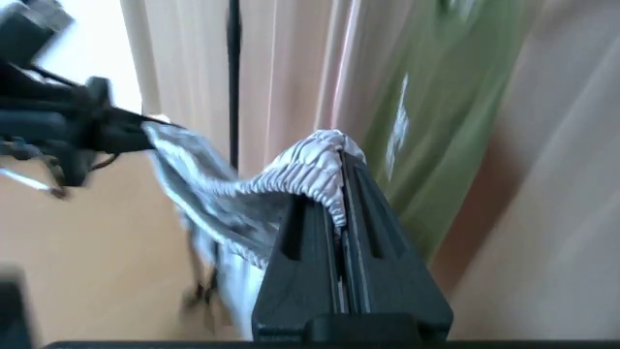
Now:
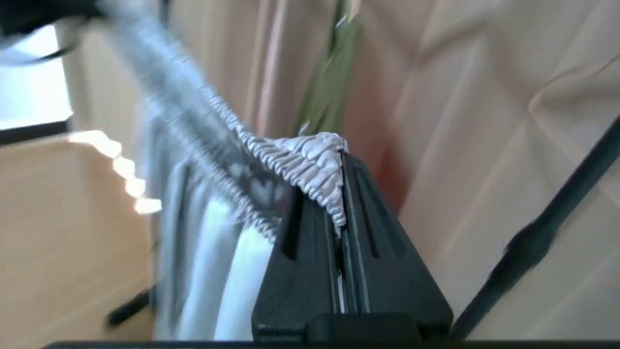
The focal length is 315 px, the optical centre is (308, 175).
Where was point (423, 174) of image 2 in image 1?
[541, 174]
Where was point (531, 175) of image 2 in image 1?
out of view
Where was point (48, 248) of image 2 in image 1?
[132, 232]
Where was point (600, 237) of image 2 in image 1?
out of view
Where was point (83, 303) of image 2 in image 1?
[161, 286]
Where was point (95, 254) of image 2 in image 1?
[171, 239]
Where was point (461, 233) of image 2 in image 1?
[592, 249]
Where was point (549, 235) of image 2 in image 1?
out of view
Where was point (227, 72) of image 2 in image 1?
[301, 57]
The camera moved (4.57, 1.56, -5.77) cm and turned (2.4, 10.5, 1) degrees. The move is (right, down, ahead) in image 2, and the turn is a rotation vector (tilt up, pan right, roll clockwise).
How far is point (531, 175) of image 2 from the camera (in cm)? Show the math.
In image 1: out of view, so can't triangulate
Estimated depth ~ 46.6 cm
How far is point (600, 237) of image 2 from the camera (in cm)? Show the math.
In image 1: out of view, so can't triangulate
Estimated depth ~ 44.3 cm
